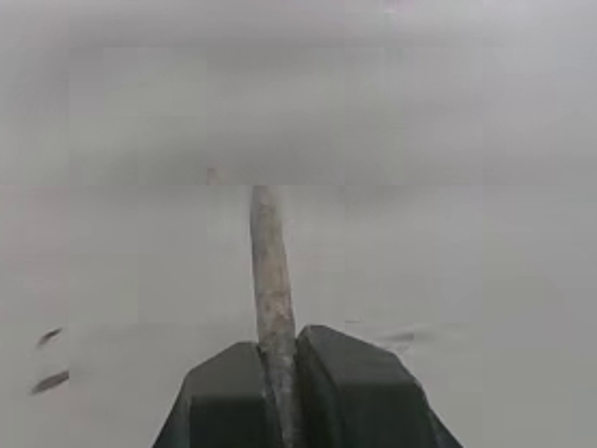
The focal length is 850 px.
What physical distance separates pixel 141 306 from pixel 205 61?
7.8 centimetres

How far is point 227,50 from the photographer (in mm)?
214

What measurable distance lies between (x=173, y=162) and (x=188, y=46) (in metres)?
0.045

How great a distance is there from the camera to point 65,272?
0.524 feet

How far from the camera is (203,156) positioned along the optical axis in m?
0.184

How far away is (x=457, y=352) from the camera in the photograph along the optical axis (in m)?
0.149

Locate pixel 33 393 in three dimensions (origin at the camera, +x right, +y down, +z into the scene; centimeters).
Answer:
(-4.5, 2.9, 14.0)

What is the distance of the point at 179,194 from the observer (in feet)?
0.575

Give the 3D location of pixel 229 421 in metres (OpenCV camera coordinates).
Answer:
(-0.006, 0.017, 0.074)

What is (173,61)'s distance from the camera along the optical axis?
0.210 meters

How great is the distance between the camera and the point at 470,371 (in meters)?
0.146

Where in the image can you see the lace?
(270, 311)

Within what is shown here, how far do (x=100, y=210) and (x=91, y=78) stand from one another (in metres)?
0.046

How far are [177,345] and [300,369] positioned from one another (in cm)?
6.1

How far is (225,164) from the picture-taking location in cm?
18.2
